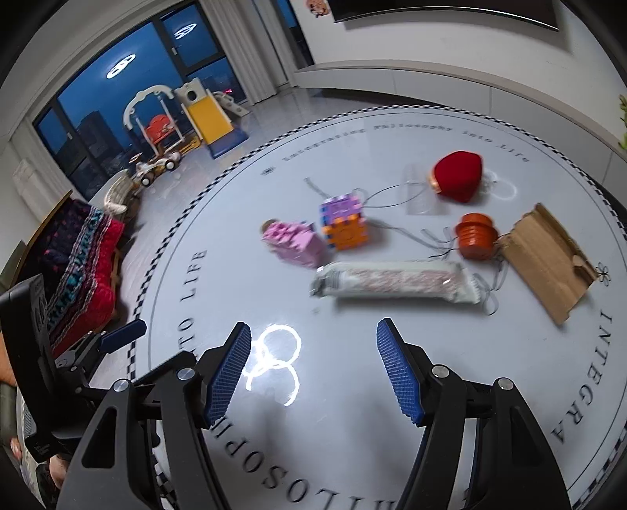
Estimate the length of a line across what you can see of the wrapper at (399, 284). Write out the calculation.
Physical size ≈ 2.8 cm
Edges: (399, 298), (401, 261)
Apparent size = √((401 - 399)² + (298 - 261)²) = 37 px
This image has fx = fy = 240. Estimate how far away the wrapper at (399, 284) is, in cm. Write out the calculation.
Depth = focal length × physical size / apparent size = 240 × 2.8 / 37 = 18.2 cm
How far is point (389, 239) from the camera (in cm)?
23.7
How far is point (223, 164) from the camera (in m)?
1.645
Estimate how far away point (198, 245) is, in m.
0.333
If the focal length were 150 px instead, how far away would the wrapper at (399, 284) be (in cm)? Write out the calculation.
Depth = focal length × physical size / apparent size = 150 × 2.8 / 37 = 11.4 cm
